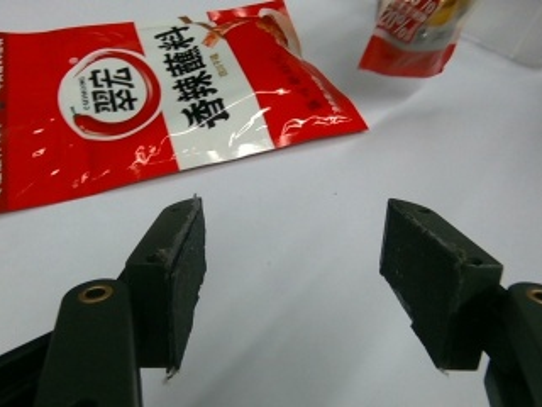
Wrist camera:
distance from camera to the point at x=168, y=277?
A) 0.7 cm
B) 7.0 cm
C) 1.5 cm
D) 3.3 cm
B
Checking: how far is the point at x=251, y=189 from the red seasoning packet near x=149, y=102?
A) 42.1 cm
B) 19.6 cm
C) 90.7 cm
D) 9.1 cm
D
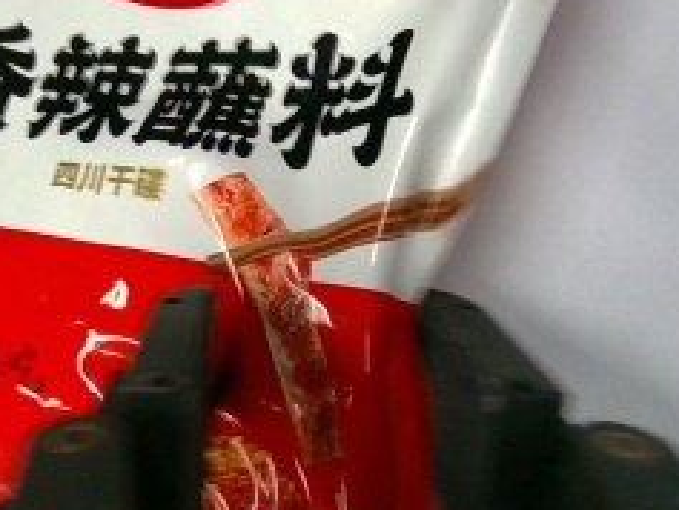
distance from camera to the packet near x=190, y=130?
A) 23.2 cm
B) 9.9 cm
C) 15.2 cm
D) 6.5 cm
B
Checking: how far is the packet near x=190, y=130 from the point at x=379, y=207?
A) 3.4 cm
B) 1.4 cm
C) 2.2 cm
A
